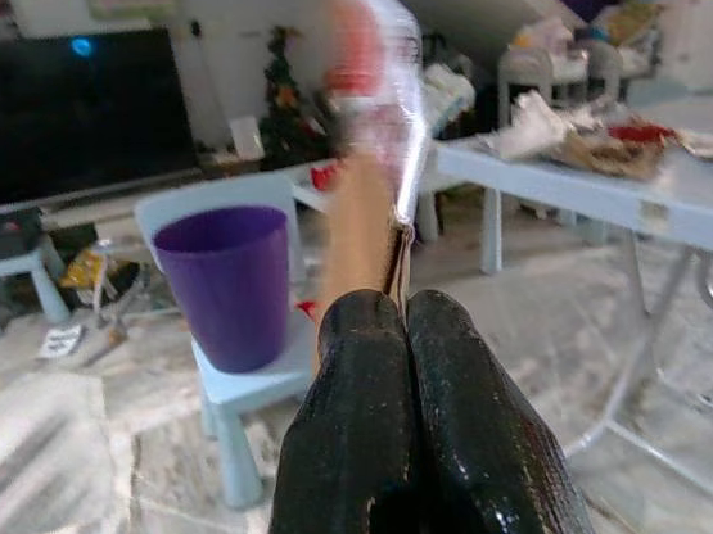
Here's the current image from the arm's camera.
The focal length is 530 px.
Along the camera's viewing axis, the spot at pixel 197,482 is 121.3 cm out.
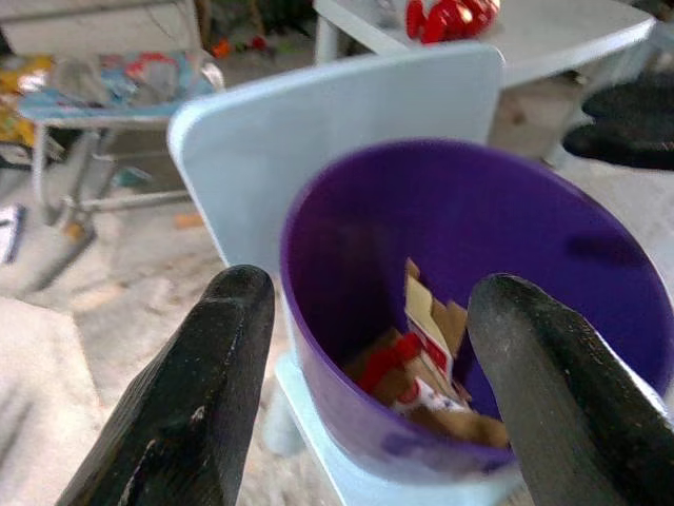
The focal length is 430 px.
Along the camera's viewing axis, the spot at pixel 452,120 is 48.9 cm out.
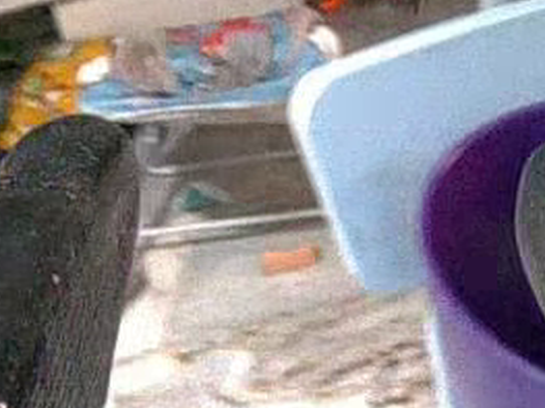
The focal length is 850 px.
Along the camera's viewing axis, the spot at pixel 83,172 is 8.7 cm out.
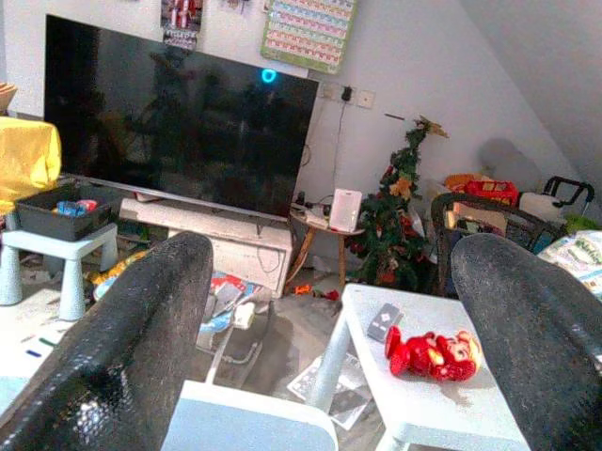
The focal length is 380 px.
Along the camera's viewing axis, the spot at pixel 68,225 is 129.9 cm out.
